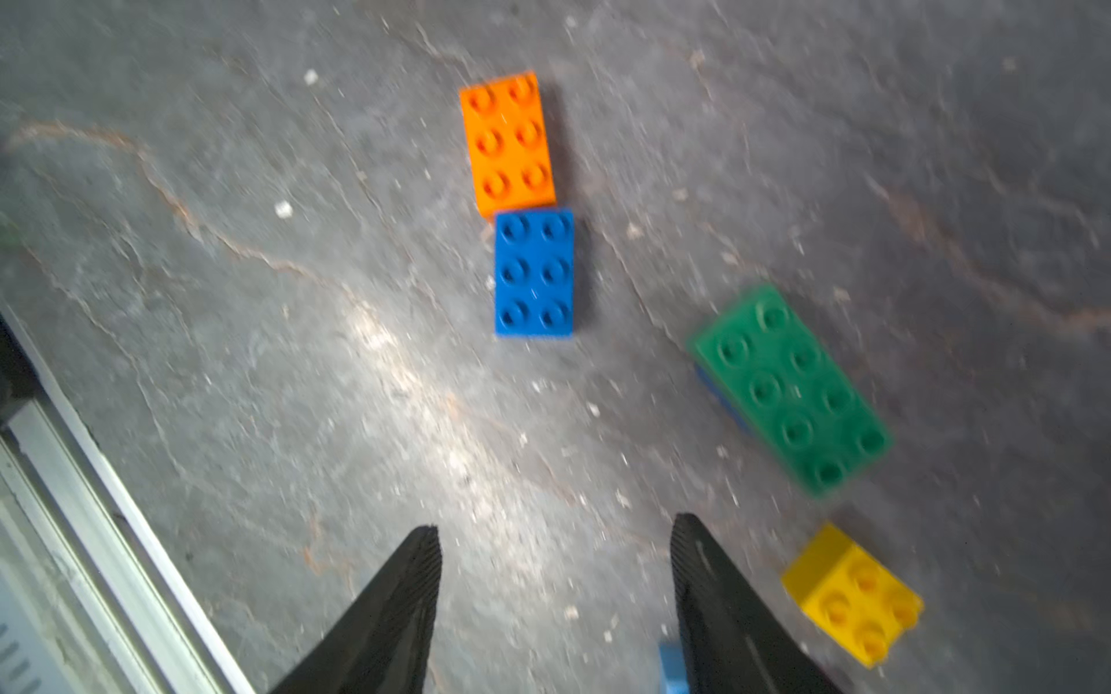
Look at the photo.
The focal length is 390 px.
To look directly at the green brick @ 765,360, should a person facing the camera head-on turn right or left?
left
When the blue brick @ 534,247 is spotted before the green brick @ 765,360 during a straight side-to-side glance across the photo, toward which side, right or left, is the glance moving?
right
